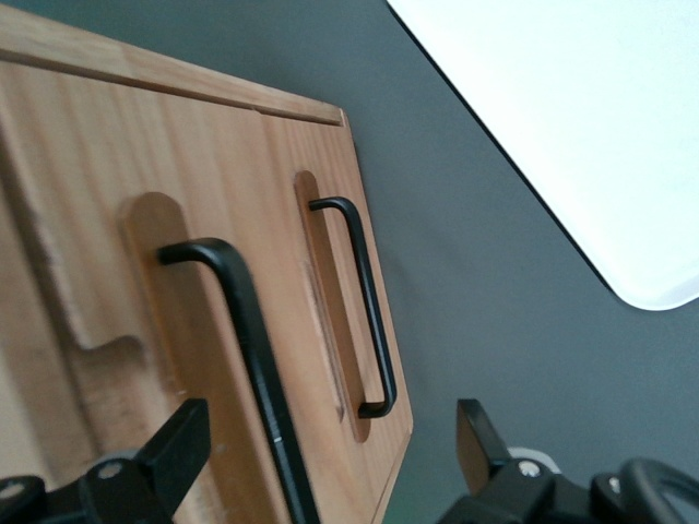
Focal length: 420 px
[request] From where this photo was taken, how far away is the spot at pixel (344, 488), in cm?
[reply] Maybe 28.6 centimeters.
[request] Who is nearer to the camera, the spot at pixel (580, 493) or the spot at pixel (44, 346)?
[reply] The spot at pixel (580, 493) is the nearer one.
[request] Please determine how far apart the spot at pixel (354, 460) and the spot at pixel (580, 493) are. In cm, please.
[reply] approx 23.8 centimeters
